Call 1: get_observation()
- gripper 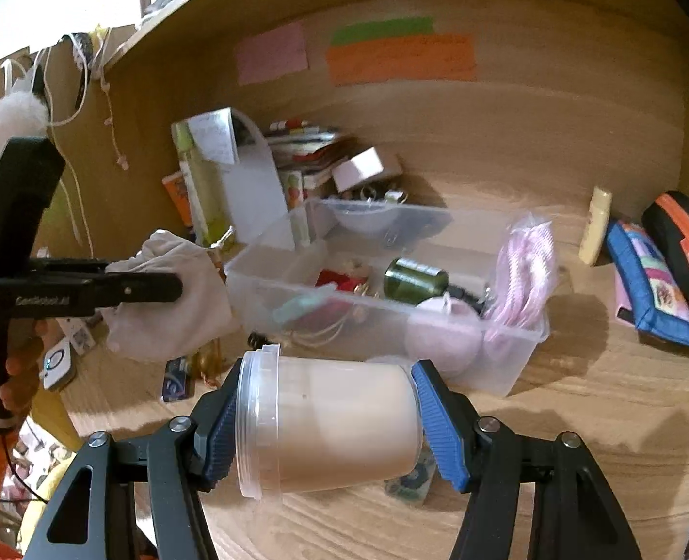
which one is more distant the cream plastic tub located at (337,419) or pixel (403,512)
pixel (403,512)
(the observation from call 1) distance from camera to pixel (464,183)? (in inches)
~15 inches
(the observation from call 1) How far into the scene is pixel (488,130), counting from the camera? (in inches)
~12 inches
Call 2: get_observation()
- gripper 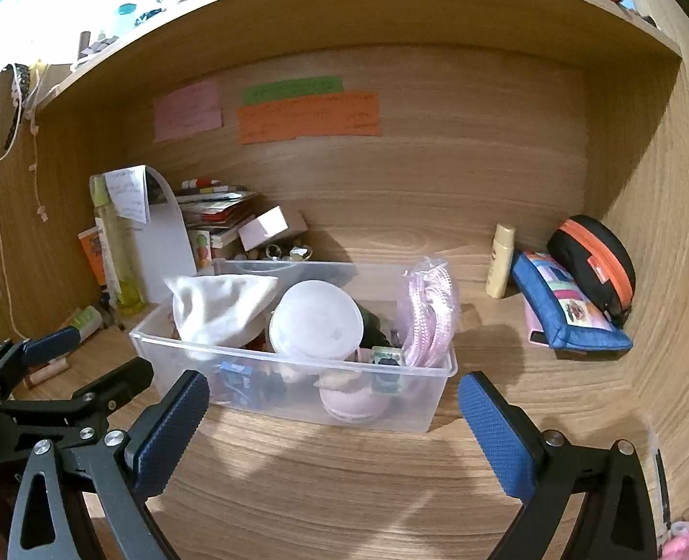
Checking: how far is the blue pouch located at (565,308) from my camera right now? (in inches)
~10 inches
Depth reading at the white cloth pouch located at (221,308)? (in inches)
~9 inches
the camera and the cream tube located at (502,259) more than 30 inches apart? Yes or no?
no
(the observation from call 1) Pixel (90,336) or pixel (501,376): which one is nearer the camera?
pixel (501,376)
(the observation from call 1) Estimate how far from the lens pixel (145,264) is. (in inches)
~7 inches
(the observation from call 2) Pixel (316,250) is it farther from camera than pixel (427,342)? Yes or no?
yes
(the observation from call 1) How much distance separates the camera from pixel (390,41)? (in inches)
~12 inches
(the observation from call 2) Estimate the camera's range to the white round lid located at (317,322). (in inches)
~8 inches
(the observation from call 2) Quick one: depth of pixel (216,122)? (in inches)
~15 inches
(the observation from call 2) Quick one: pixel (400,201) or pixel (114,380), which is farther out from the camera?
pixel (400,201)
